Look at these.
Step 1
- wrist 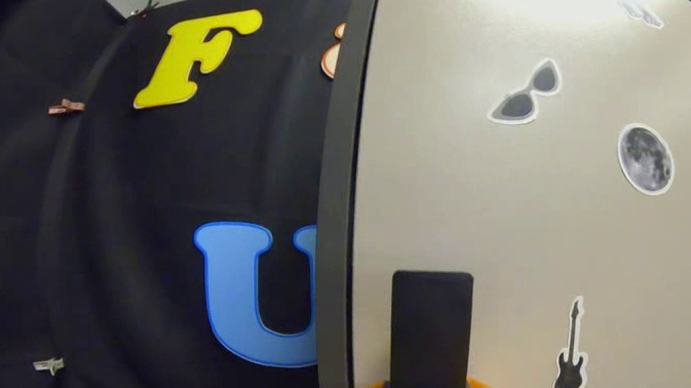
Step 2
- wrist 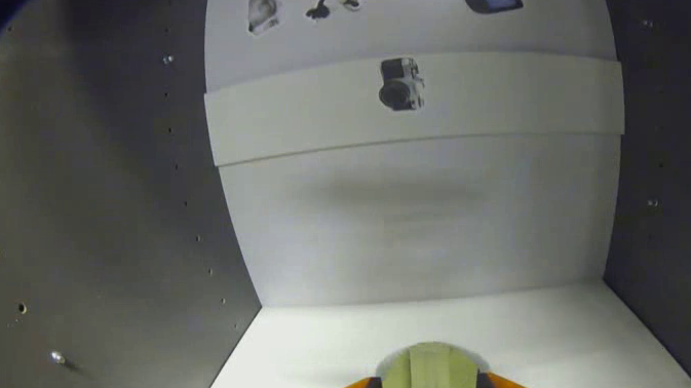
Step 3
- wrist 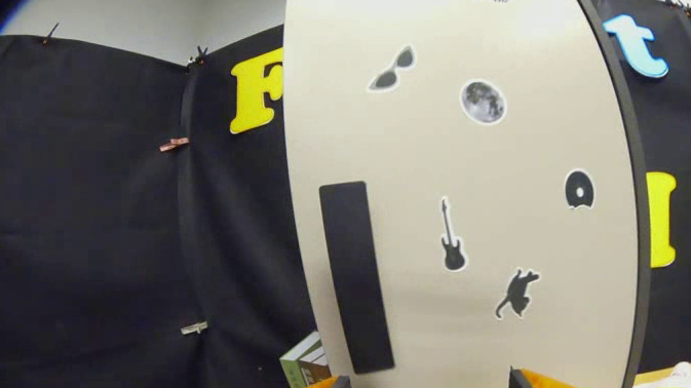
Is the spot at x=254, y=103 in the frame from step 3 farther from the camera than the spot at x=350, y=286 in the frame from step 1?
yes
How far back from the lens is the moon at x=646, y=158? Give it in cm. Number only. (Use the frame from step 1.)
12.8
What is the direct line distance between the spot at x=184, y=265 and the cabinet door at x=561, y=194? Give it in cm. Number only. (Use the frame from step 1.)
61.1
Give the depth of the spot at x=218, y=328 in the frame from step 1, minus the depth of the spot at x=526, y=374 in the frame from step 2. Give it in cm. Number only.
36.2
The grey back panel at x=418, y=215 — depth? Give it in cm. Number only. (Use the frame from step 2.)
26.2
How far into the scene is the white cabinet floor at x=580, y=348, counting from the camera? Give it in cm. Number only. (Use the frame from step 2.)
17.5
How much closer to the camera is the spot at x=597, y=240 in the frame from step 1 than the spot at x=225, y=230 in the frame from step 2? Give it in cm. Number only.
15.6
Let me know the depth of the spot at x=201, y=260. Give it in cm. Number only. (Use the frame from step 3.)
98.9
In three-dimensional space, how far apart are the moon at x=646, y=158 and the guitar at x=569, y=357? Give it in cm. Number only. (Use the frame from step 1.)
13.2
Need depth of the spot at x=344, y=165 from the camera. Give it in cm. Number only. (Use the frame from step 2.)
25.9
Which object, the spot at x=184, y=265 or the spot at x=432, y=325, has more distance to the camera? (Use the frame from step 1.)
spot at x=184, y=265
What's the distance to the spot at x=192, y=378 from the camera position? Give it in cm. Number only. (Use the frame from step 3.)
84.1
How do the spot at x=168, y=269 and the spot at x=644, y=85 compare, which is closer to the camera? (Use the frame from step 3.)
spot at x=644, y=85
